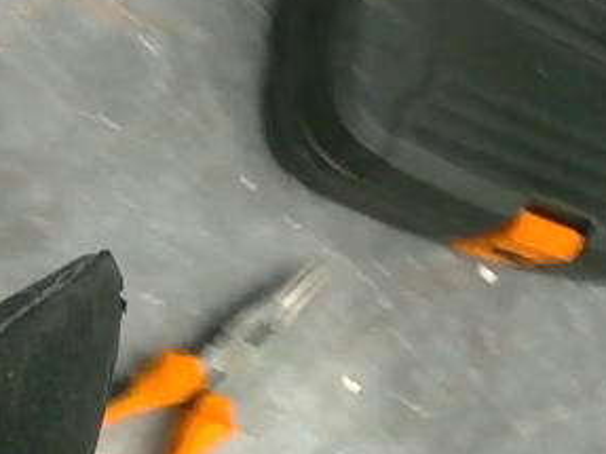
Of the spot at pixel (258, 294) and the spot at pixel (518, 383), which lies nearer to the camera?
the spot at pixel (258, 294)
Tell me how far it is between the spot at pixel (412, 429) and the spot at pixel (425, 3). No need to be exact.
7 inches
How far is the spot at pixel (193, 438) from where the picture was taken? No need to be exact.
13 inches
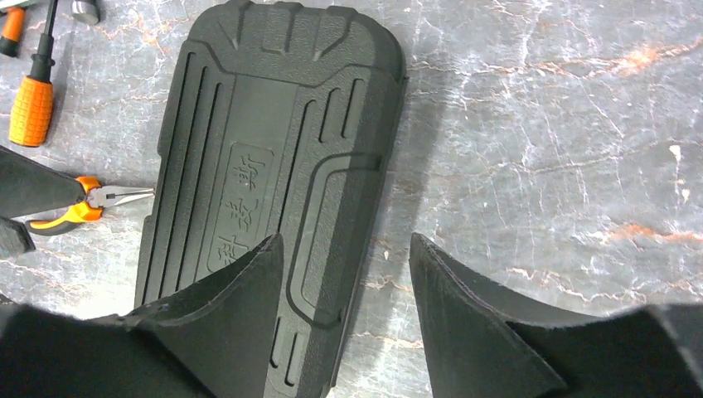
Of the spot at pixel (221, 235) and the spot at pixel (231, 335), which lies nearer to the camera?
the spot at pixel (231, 335)
Tell me how far it is between the spot at pixel (198, 187) and the spot at pixel (435, 346). No need to be exact.
7 inches
How far is the spot at pixel (47, 63) from where the picture was taken? No need to be exact.
13 inches
